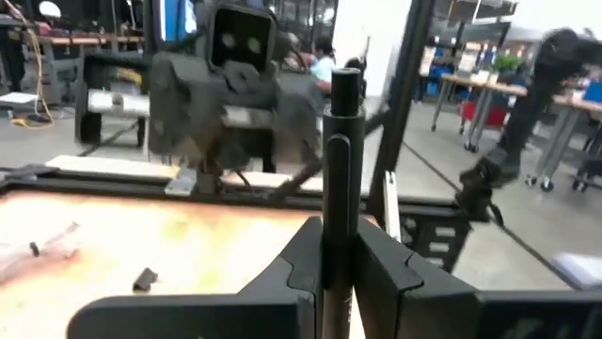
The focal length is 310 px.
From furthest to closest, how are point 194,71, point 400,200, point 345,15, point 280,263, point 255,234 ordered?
point 345,15 > point 400,200 > point 255,234 > point 194,71 > point 280,263

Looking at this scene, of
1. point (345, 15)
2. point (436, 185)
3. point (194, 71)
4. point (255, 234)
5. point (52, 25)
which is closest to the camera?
point (194, 71)

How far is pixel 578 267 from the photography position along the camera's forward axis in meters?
0.665

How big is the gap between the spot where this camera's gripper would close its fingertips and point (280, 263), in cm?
4.2

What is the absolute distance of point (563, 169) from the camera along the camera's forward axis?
153.42 inches

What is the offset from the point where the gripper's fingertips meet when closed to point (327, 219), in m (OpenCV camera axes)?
(-0.003, -0.006, -0.023)

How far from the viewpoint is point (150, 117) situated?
17.5cm

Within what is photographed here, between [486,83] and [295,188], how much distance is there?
429.0cm

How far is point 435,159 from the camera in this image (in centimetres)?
389.0

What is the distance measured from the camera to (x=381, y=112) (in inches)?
23.01

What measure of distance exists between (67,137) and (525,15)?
21.526 ft

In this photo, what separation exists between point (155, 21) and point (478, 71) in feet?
14.915

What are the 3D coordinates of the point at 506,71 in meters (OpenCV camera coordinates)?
(2.716, -1.359, 4.033)

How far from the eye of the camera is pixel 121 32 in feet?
16.441

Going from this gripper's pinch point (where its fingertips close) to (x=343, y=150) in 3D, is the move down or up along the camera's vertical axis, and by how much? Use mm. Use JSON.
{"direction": "up", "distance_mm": 25}

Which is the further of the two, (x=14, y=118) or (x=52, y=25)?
(x=52, y=25)

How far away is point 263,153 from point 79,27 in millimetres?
5569

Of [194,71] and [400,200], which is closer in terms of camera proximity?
[194,71]

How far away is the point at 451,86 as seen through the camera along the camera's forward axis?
5.576 metres

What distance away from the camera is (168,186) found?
625mm

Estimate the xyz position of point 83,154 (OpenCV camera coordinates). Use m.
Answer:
(-2.005, -0.163, 2.748)

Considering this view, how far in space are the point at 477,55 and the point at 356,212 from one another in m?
5.536

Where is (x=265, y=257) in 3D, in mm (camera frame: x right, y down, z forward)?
(-61, 138, 495)

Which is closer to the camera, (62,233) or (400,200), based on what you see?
(62,233)

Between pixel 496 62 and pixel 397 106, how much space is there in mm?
4458

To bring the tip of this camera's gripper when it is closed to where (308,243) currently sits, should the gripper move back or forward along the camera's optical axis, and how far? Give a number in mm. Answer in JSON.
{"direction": "back", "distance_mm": 28}

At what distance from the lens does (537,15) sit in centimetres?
466.8
